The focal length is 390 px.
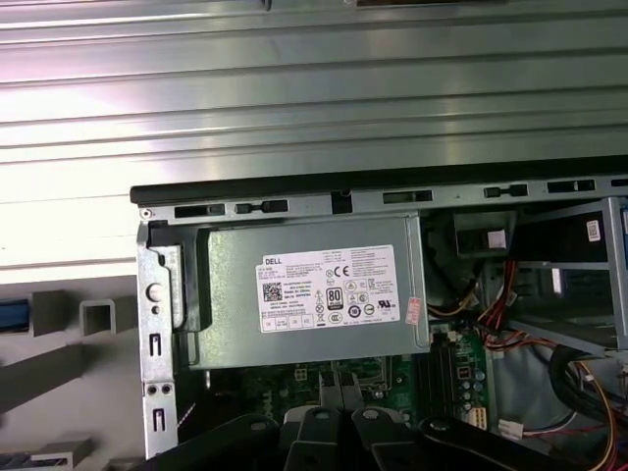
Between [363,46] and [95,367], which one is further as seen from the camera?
[363,46]

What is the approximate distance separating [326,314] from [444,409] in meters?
0.203

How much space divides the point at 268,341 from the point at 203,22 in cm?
33.6

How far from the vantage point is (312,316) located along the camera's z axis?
0.214 m

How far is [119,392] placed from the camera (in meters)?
0.359

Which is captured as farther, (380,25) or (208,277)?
(380,25)

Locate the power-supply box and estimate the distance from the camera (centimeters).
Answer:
[314, 288], 21.5 centimeters

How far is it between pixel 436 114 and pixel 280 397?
1.015ft

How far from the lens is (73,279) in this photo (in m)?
0.366

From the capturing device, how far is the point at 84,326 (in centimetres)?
32.4

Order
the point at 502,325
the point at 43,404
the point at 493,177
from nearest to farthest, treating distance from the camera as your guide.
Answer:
1. the point at 493,177
2. the point at 502,325
3. the point at 43,404

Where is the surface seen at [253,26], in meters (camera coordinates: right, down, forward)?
(-0.061, -0.215, 0.387)

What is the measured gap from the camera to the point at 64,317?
36.0 cm

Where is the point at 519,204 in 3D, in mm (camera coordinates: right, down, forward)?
(115, -20, 215)

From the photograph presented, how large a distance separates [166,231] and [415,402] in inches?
10.57

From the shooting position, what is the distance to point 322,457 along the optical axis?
8.4 centimetres

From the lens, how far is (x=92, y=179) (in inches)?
14.78

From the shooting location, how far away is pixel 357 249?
0.216 m
